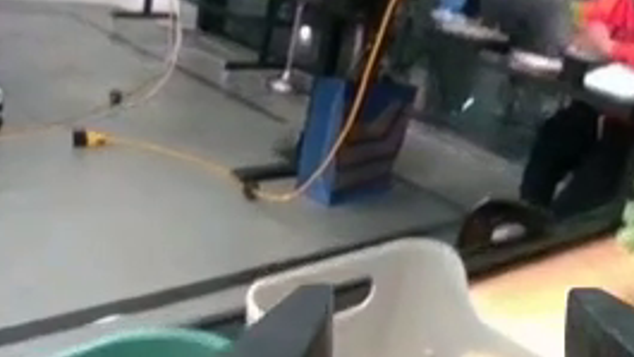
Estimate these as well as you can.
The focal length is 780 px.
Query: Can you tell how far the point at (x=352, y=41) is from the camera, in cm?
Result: 274.1 cm
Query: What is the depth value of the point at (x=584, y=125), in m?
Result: 2.301 m
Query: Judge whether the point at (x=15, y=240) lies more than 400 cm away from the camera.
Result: no
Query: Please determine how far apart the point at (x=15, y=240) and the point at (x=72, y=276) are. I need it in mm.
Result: 251 mm
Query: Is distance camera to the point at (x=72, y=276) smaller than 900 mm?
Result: no
